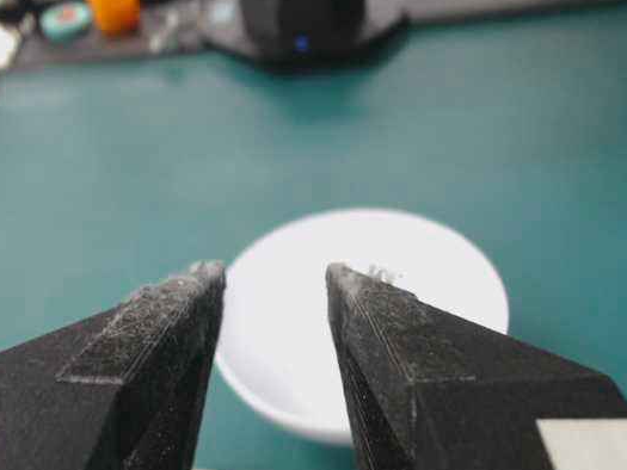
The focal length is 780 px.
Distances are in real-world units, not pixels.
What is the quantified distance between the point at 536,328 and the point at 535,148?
0.612ft

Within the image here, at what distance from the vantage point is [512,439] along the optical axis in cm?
8.3

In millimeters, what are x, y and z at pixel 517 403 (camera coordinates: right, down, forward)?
(23, 19, 88)

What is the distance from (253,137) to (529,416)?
0.57 m

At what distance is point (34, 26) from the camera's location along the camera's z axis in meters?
0.86

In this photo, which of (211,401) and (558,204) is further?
(558,204)

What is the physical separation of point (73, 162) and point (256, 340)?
301mm

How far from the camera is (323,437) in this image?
36.0 centimetres

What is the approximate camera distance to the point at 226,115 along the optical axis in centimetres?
67.6

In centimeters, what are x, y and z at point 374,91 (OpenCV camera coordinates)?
(5.3, -12.6, 68.3)

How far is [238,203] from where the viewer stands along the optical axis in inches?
22.78

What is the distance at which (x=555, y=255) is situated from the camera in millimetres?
503

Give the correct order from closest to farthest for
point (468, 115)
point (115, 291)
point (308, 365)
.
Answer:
point (308, 365), point (115, 291), point (468, 115)

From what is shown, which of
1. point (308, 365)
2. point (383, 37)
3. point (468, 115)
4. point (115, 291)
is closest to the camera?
point (308, 365)

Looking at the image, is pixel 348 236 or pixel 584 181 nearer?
pixel 348 236

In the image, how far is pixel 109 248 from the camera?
1.816 feet

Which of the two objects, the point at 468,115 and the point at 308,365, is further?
the point at 468,115

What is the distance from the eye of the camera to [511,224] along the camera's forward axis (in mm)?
530

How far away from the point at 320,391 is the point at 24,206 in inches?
12.23

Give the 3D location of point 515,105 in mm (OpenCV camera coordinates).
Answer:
(165, -106, 643)

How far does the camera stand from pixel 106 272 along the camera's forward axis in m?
0.53

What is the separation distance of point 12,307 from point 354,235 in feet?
0.78

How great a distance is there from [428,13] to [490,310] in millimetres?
454
